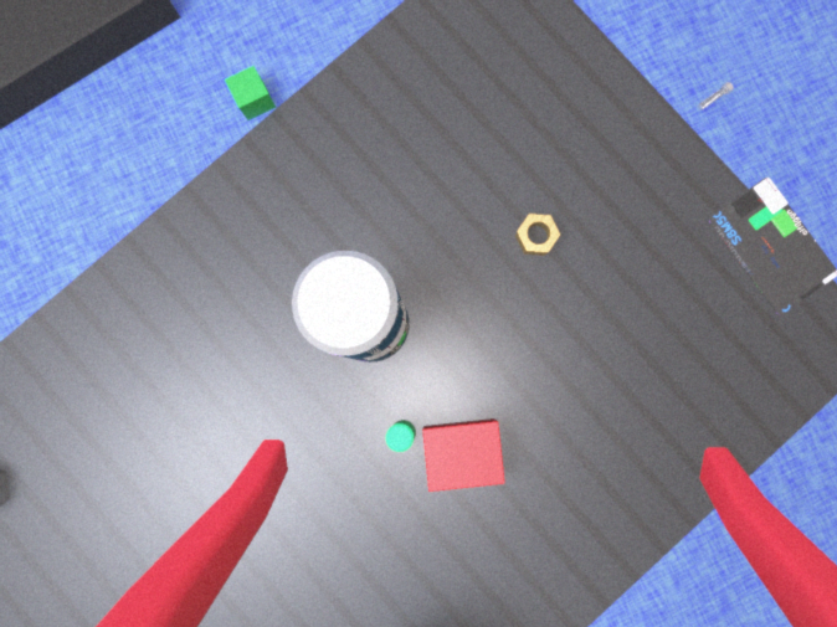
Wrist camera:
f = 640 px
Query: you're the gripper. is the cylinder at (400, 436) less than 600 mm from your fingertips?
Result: Yes.
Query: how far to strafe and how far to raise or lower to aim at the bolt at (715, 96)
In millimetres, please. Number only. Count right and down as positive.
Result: (165, -56)
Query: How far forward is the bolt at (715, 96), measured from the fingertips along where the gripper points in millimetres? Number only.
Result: 367
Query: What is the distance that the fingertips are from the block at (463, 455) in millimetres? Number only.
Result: 261
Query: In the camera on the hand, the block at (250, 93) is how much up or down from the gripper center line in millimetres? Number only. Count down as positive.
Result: -59
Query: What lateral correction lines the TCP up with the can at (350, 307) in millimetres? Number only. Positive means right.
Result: -66
